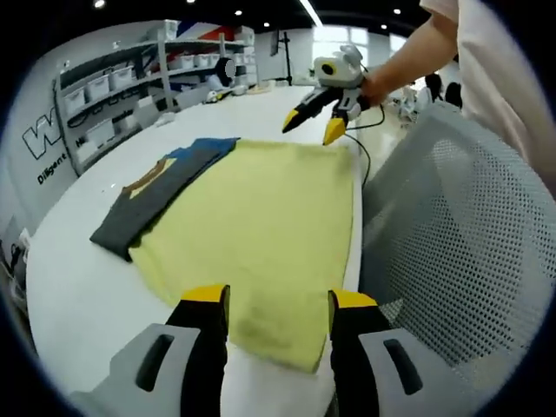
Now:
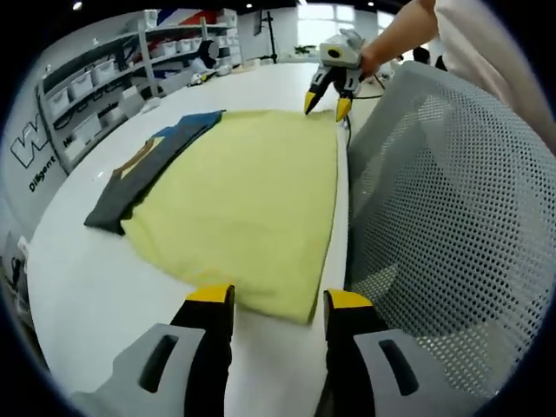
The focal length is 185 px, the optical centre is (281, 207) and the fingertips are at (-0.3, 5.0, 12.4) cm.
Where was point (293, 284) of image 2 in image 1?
[301, 329]
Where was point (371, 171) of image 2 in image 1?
[387, 215]
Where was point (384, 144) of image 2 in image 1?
[401, 188]
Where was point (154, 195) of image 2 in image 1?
[164, 224]
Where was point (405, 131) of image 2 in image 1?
[421, 175]
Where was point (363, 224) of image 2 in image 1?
[375, 269]
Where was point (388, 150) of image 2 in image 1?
[404, 194]
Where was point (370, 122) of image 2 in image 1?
[388, 165]
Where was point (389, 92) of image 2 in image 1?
[411, 136]
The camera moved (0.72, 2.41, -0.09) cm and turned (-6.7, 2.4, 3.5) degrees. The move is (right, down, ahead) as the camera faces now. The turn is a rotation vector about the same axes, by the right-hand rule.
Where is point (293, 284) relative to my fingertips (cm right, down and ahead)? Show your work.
Same point in image 1: (301, 329)
Lens distortion: too large to triangulate
Depth ≈ 13.1 cm
Right of the camera ≈ 0.9 cm
Down from the camera ≈ 5.9 cm
Offset = (right, down, depth) - fingertips = (0.9, 5.9, 13.1) - (-0.3, 5.0, 12.4) = (1.2, 0.9, 0.7) cm
Between the fingers? maybe
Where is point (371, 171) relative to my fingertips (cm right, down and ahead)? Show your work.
Same point in image 1: (387, 215)
Lens distortion: too large to triangulate
Depth ≈ 18.9 cm
Right of the camera ≈ 10.2 cm
Down from the camera ≈ -4.1 cm
Offset = (right, down, depth) - fingertips = (10.2, -4.1, 18.9) - (-0.3, 5.0, 12.4) = (10.5, -9.1, 6.5) cm
Between the fingers? no
